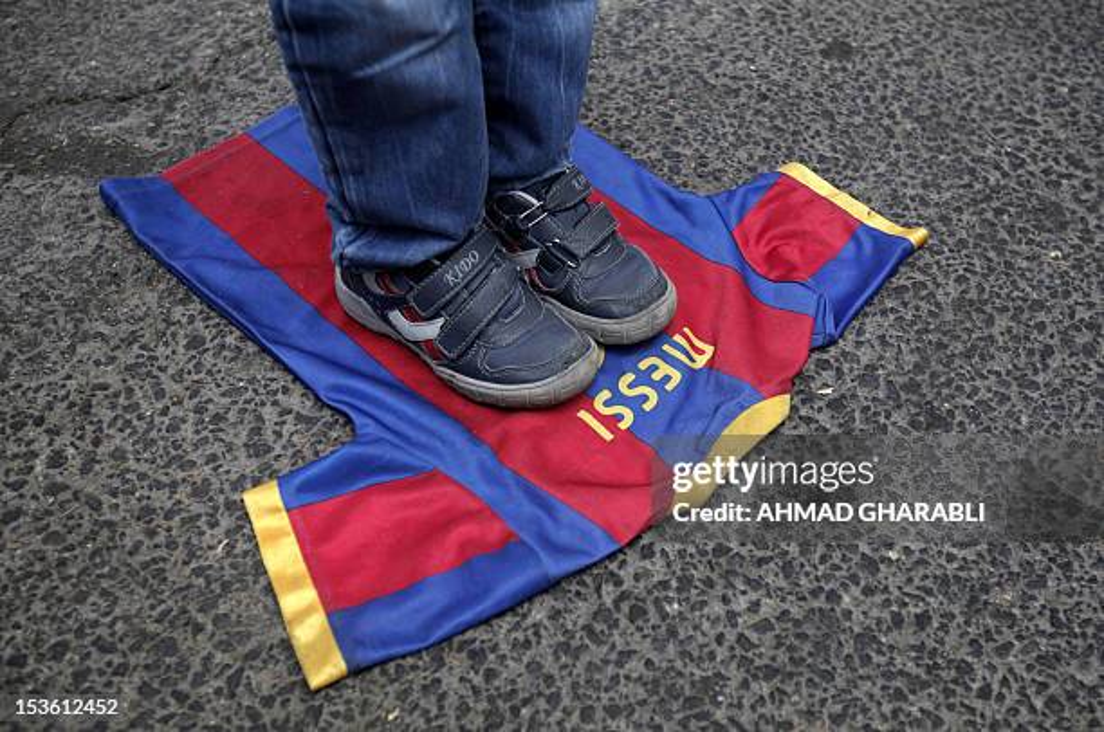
Q: Guess how far the navy blue sneaker at (477, 325) is from the lens. No need to be exact.
A: 95 cm
Q: Which is at less depth: the spot at (1043, 521) or the jersey sleeve at (816, 242)?
A: The spot at (1043, 521)
Q: How far is the blue and red striped jersey from where the picture was taken? No need to be exact.
A: 94 cm
Q: Estimate depth: the sneaker velcro strap at (477, 311). No need to be exact.
A: 95 cm
Q: Along the viewing direction, how far away is the spot at (386, 480)? No need to be exact.
A: 92 cm
Q: depth of the spot at (222, 448)
No need to be exact.
A: 95 cm
Q: What's the distance from my viewpoint to the spot at (1067, 280)? No need to be exact.
A: 107 cm
